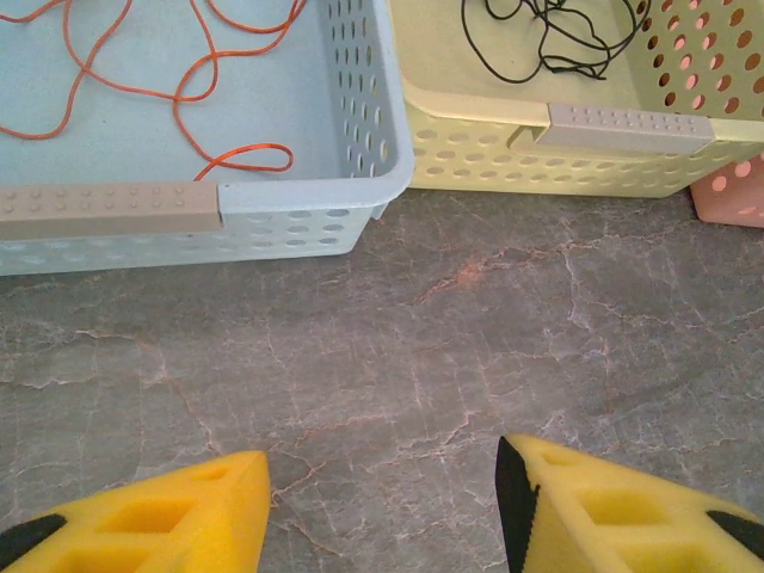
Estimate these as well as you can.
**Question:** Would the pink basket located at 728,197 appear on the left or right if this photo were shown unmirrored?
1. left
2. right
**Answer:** 2. right

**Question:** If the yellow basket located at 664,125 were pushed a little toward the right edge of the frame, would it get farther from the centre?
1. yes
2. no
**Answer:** 1. yes

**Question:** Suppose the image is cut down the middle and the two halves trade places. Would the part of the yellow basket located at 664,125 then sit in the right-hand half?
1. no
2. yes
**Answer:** 1. no

